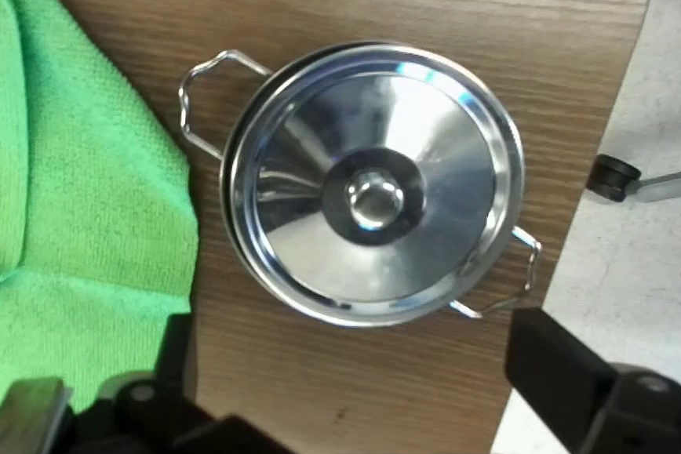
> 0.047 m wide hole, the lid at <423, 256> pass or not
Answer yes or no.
No.
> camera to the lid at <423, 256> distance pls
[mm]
Roughly 232 mm from the viewpoint.
